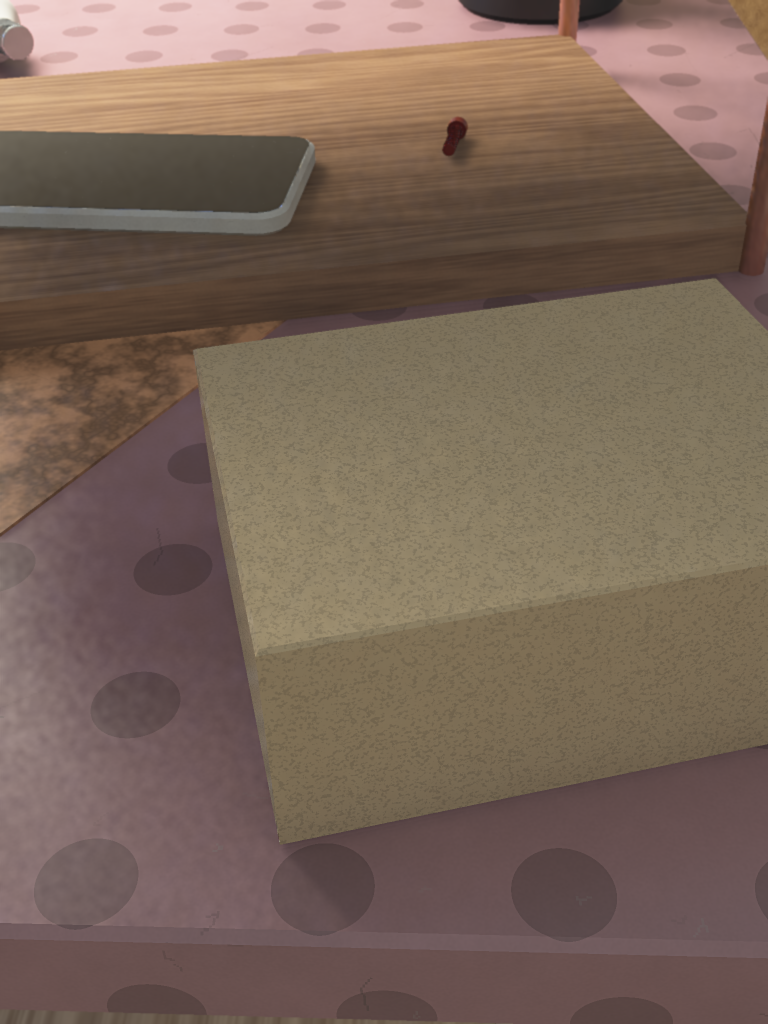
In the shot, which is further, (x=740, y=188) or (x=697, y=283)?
(x=740, y=188)

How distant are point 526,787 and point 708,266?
0.234 m

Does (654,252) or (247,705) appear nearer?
(247,705)

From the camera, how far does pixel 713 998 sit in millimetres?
217

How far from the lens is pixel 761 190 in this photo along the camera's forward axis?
15.15 inches

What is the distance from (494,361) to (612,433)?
1.44 inches

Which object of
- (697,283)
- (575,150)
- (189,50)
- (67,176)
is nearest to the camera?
(697,283)

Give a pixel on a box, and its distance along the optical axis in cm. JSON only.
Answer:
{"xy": [495, 548], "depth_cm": 21.4}

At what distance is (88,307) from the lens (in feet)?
1.221

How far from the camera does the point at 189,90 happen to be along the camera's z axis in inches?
20.26

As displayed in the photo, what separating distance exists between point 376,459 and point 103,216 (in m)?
0.208

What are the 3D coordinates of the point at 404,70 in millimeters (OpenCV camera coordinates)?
(9, -198, 529)

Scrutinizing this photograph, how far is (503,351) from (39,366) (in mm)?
168

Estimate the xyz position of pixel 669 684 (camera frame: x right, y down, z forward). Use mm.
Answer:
(54, 33, 224)

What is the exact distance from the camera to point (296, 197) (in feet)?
1.350

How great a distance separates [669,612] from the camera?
8.32 inches

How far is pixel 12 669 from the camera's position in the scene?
26.6 cm

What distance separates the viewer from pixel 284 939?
213mm
